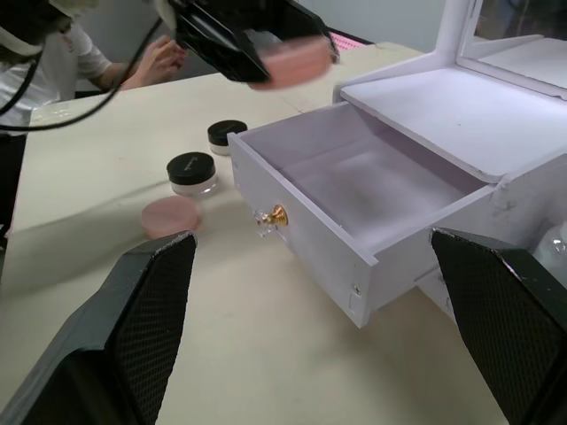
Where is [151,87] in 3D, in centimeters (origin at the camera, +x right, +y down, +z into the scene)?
(-24.3, -22.2, 64.3)

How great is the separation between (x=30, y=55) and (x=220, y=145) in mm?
208

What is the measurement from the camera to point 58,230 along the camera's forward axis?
338mm

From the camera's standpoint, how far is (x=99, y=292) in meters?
0.065

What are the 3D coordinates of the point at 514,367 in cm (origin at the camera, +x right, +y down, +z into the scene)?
(4.6, 3.2, 6.8)

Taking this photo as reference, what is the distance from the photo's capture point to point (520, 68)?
0.929 feet

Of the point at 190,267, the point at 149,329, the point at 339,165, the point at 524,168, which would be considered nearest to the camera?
the point at 149,329

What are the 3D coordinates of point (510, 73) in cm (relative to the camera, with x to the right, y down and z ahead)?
(18.4, -10.8, 27.9)

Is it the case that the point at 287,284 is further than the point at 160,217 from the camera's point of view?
No

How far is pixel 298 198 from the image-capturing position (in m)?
0.180

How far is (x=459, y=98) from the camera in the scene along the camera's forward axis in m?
0.257

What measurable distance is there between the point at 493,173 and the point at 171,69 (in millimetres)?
810

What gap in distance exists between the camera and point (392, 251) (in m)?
0.153

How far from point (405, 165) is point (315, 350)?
150 mm

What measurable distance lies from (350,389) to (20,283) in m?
0.274

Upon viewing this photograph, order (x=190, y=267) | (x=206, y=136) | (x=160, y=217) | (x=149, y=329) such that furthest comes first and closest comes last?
(x=206, y=136), (x=160, y=217), (x=190, y=267), (x=149, y=329)

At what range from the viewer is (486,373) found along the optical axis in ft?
0.251

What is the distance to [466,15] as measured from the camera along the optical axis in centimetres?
29.4

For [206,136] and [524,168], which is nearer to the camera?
[524,168]

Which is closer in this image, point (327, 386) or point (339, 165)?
point (327, 386)

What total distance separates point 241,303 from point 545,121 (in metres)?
0.242

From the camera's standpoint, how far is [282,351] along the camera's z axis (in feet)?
0.769
